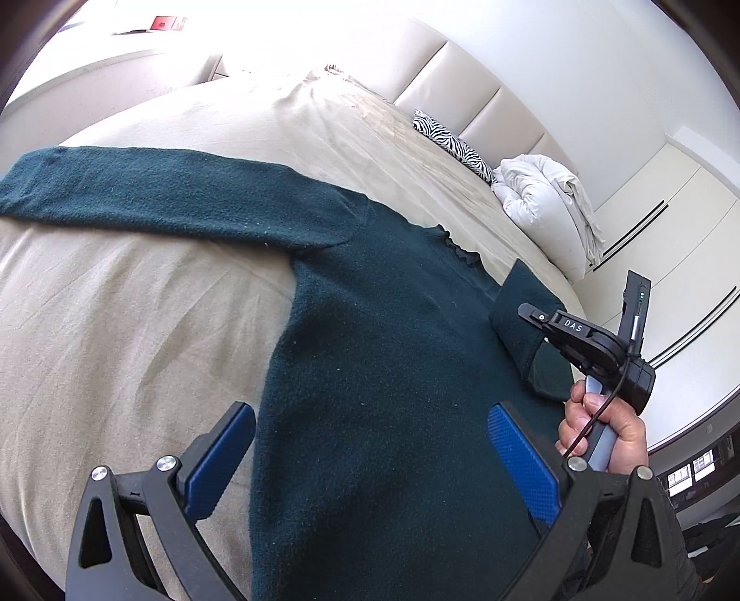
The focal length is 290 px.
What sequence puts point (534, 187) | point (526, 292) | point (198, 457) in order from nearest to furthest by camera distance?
point (198, 457) → point (526, 292) → point (534, 187)

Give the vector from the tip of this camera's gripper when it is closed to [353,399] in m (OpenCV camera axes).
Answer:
(-0.011, 0.014, 0.038)

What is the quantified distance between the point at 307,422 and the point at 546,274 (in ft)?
3.347

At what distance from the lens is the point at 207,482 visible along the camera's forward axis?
65 millimetres

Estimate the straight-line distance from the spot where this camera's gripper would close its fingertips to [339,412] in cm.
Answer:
4.0

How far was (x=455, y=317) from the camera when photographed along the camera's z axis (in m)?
0.304

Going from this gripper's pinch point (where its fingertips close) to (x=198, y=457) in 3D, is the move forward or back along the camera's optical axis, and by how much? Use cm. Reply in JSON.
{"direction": "back", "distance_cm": 6.3}

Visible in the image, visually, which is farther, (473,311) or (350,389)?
(473,311)

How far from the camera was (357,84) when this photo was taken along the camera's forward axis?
3.660 feet

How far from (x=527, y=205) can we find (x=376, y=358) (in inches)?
46.29

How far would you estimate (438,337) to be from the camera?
26.0cm

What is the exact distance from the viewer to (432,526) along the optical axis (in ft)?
0.484

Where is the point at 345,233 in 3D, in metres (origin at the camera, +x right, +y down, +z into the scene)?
(-0.024, -0.079, 0.254)

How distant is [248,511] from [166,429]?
5.4cm

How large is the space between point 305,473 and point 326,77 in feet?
4.461

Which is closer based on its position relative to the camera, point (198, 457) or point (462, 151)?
point (198, 457)

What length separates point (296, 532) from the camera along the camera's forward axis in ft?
0.333

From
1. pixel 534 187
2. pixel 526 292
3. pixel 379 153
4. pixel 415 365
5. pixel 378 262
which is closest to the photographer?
pixel 415 365

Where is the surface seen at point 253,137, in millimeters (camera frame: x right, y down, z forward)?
(-143, -220, 270)

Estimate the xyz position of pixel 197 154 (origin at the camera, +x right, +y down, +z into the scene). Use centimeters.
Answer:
(-15.6, -14.8, 18.7)

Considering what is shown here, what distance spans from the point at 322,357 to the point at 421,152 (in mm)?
922

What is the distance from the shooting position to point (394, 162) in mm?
523

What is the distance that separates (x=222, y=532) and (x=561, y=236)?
1.396 metres

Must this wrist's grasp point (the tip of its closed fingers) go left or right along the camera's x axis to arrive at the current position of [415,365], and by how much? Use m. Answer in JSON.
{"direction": "right", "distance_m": 0.036}

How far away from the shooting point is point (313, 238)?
0.215 m

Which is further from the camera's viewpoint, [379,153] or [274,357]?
[379,153]

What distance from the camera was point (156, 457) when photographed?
0.293ft
